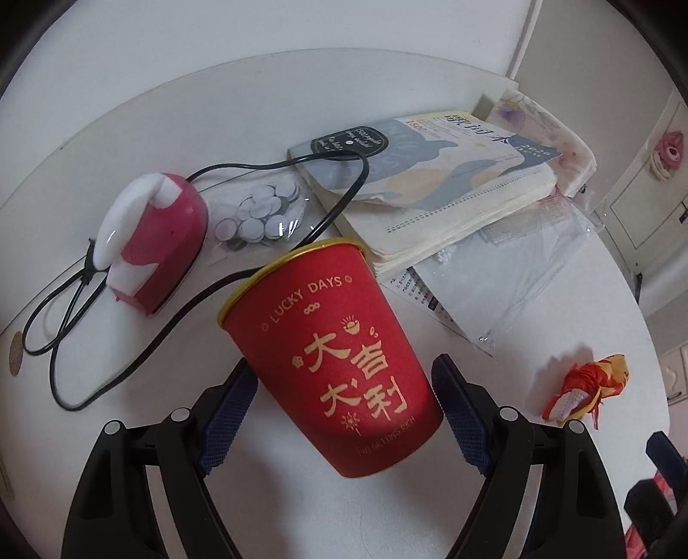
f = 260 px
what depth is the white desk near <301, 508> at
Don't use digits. Ten centimetres
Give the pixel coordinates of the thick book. <434, 207>
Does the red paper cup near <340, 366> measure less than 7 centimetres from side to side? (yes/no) Yes
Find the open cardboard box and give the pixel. Not in view
